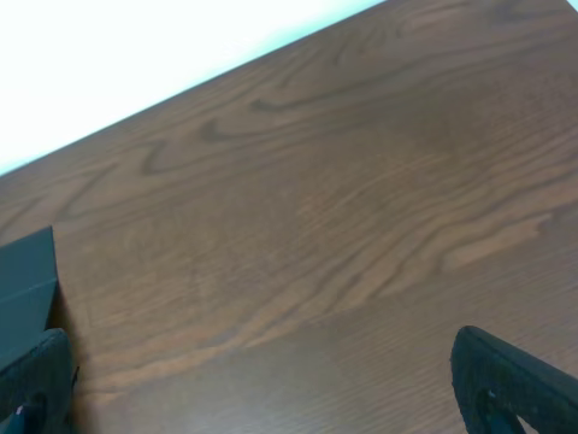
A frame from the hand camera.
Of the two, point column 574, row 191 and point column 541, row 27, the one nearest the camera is point column 574, row 191.
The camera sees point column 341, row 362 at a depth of 39.7 cm.
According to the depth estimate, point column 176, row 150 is 50.6 cm from the camera.
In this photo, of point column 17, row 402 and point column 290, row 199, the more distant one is point column 290, row 199.
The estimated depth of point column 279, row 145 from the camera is 48.4 cm.
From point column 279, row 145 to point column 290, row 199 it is 7.4 cm.
